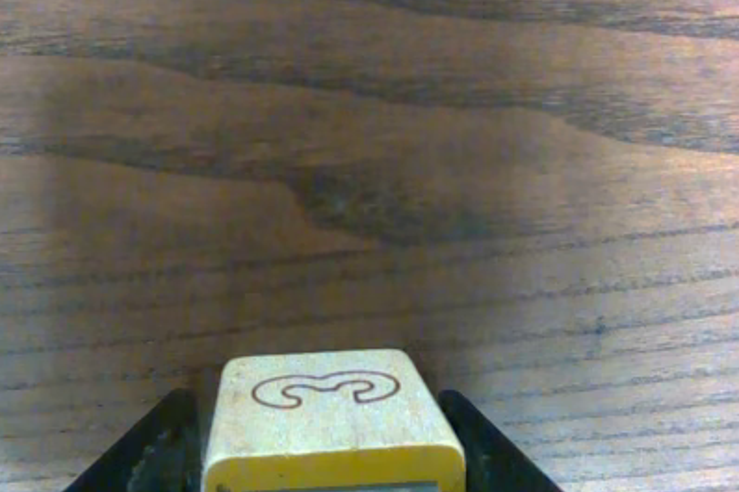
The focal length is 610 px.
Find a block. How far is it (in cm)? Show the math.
Location: (335, 459)
Edge pixels: (208, 447), (459, 447)
Size in pixels = 459 - 208 = 251 px
True size ≈ 2.9 cm
Depth = focal length * true size / size in pixels = 610 * 2.9 / 251 = 7.0 cm
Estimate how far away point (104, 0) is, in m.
0.09
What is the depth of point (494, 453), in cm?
7.2
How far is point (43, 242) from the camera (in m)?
0.09
